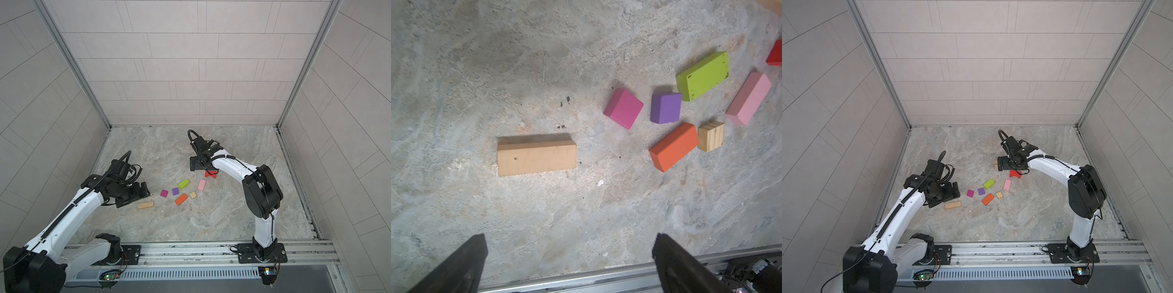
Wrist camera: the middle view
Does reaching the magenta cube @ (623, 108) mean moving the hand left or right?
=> right
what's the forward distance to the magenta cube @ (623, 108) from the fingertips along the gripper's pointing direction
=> roughly 12.0 cm
